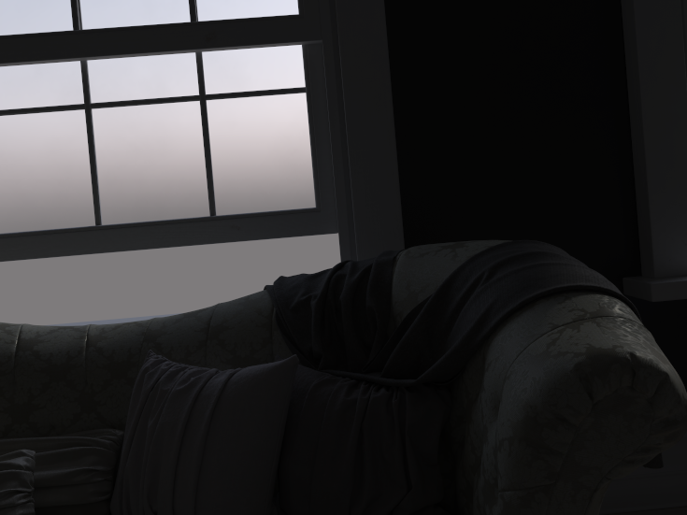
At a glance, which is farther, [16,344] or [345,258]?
[345,258]

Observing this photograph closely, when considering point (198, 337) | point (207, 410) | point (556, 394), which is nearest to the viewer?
point (556, 394)

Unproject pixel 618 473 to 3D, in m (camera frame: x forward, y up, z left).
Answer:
(1.55, -0.41, -0.52)

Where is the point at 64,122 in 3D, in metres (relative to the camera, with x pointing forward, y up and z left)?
(3.15, 0.51, 1.04)

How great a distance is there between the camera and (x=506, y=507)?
161 cm

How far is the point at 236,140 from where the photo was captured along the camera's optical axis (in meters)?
3.15

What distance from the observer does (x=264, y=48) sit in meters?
3.14

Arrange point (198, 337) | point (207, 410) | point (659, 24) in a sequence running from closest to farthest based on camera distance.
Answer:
point (207, 410)
point (198, 337)
point (659, 24)

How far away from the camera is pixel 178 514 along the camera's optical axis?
83.7 inches

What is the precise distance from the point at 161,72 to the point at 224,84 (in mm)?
241

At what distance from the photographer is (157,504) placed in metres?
2.17

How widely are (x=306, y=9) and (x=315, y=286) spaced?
3.65 feet

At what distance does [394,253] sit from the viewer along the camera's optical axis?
255 centimetres

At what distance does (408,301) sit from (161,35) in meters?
1.46

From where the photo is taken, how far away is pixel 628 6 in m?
3.08

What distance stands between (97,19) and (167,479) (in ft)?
5.83

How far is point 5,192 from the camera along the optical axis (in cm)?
316

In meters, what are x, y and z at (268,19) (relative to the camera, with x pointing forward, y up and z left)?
(3.06, 0.88, 0.28)

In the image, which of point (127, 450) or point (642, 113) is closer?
point (127, 450)

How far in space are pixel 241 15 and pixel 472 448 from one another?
1.87 m

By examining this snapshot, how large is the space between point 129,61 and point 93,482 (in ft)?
5.19

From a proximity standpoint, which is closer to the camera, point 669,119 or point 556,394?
point 556,394

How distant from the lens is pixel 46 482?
230 cm
